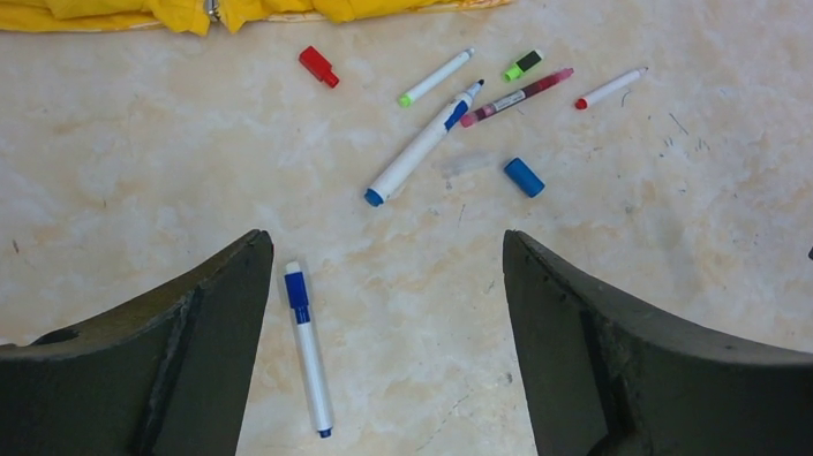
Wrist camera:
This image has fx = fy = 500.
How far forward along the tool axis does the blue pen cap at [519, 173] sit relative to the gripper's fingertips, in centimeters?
Around 17 centimeters
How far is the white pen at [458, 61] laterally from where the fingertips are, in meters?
0.06 meters right
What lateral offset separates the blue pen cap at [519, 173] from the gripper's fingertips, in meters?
0.10 meters right
